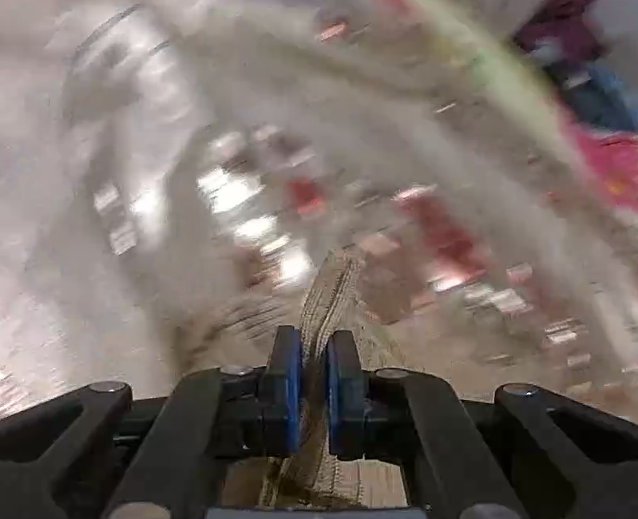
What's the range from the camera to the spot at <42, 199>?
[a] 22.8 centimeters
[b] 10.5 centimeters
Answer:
[a]
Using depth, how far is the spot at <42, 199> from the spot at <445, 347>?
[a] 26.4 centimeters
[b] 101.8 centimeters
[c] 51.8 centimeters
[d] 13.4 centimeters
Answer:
[a]
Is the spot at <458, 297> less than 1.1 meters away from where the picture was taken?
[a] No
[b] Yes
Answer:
[b]
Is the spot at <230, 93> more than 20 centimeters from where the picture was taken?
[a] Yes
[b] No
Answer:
[a]
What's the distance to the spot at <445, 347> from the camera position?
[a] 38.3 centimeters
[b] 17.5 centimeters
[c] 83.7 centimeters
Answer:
[a]
